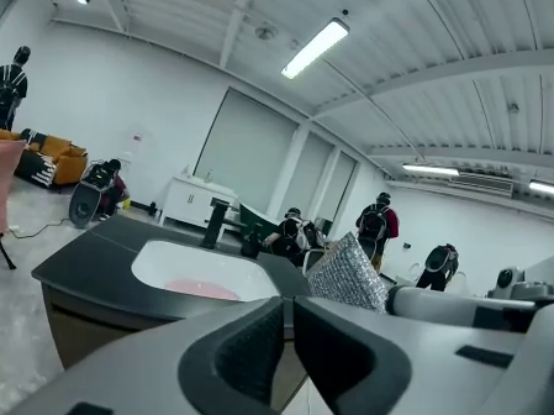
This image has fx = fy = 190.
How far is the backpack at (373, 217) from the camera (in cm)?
237.2
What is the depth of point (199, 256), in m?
0.622
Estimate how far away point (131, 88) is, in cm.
212.0
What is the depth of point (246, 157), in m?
3.277
